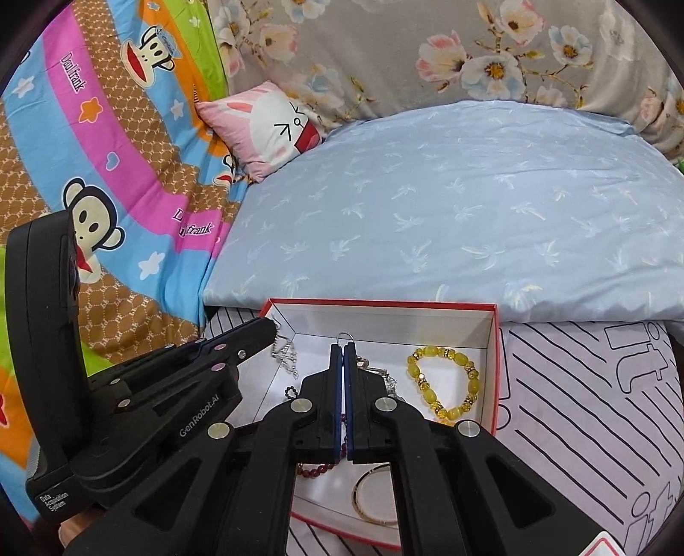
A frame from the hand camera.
Q1. Is the spot at column 347, row 493 less than 0.37 m from the camera? Reply YES or NO.
A1. YES

Q2. Is the spot at column 246, row 125 less than 0.3 m from the camera? Reply YES or NO.
A2. NO

Q3. Is the spot at column 179, row 124 less than 0.2 m from the camera? Reply YES or NO.
A3. NO

Q4. Is the spot at column 492, row 268 less than 0.34 m from the camera? Reply YES or NO.
A4. YES

Q5. Is the spot at column 223, row 180 less than 0.9 m from the camera? Reply YES or NO.
A5. YES

